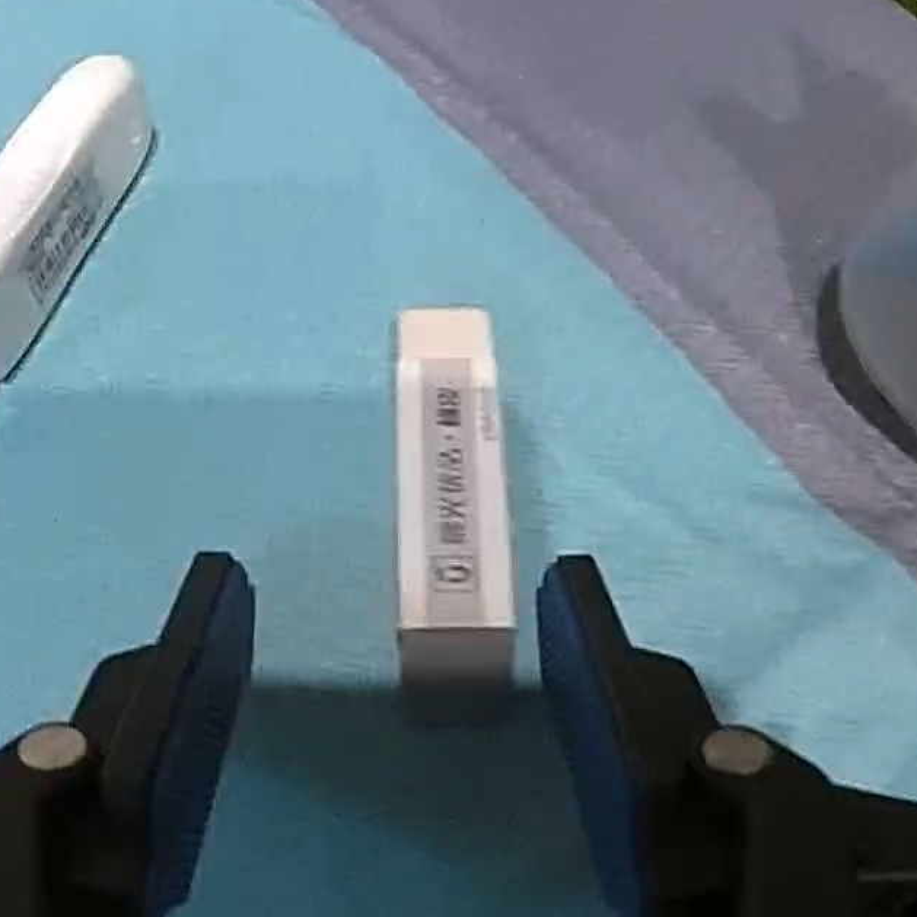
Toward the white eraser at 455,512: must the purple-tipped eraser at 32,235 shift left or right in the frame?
right
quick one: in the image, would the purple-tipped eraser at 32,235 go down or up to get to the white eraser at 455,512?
down
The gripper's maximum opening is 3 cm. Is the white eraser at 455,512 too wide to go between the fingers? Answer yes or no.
no
